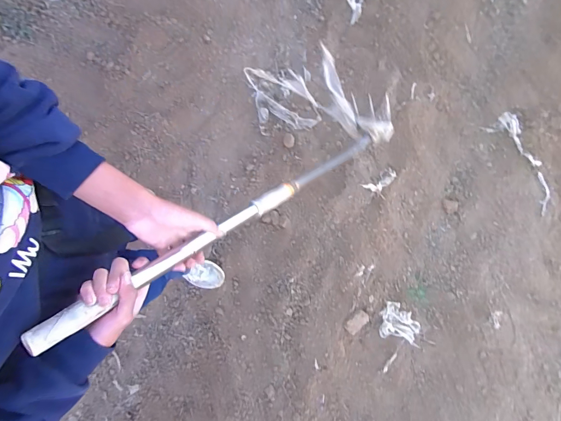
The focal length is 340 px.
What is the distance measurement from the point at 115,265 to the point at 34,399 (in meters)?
0.156

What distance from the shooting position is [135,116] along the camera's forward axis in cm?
131.8

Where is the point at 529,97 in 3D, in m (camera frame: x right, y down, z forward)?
(1.056, -0.482, 1.455)

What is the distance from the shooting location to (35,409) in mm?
362

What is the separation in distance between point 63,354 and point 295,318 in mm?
958

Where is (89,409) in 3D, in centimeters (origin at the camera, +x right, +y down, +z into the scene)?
(-65.0, 67.6, 116.4)

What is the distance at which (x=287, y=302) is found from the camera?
50.31 inches

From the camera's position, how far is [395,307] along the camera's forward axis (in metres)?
1.323

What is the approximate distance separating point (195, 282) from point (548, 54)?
5.784 ft

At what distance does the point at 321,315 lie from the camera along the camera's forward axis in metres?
1.265

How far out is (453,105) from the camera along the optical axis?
1.482 metres

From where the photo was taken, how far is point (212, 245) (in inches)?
51.04

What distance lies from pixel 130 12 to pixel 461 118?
1.443m

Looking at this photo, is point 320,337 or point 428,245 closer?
point 320,337

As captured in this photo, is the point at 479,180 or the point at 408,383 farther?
the point at 479,180

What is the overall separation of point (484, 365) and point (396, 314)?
13.73 inches

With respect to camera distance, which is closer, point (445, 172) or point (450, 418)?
point (450, 418)

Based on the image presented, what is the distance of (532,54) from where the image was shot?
1.502 m

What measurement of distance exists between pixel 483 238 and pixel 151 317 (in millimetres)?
1324

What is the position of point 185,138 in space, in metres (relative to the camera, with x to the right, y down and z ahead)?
(-0.375, -0.282, 1.345)

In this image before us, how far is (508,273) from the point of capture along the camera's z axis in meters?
1.332
